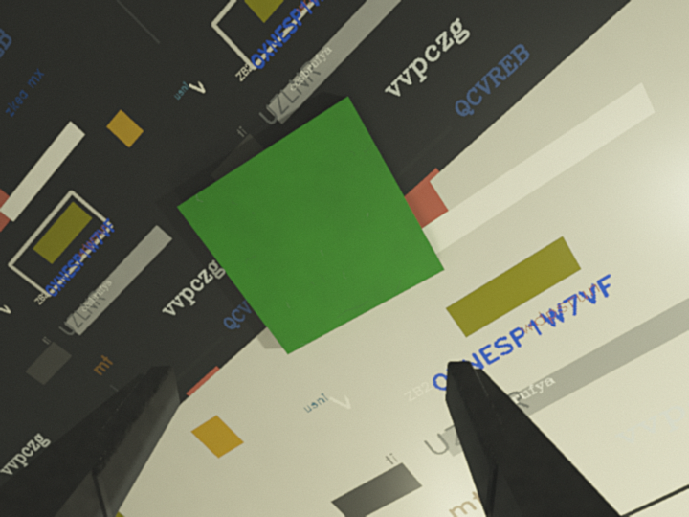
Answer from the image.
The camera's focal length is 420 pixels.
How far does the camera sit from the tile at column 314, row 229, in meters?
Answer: 0.212 meters.
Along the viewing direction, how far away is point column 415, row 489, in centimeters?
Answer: 27.9 centimeters.
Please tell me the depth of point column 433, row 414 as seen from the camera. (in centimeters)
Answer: 25.9 centimeters.
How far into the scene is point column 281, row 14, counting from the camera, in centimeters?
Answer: 18.7 centimeters.
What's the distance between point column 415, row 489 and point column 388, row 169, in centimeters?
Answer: 21.3 centimeters.
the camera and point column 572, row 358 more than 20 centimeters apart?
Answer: Yes.
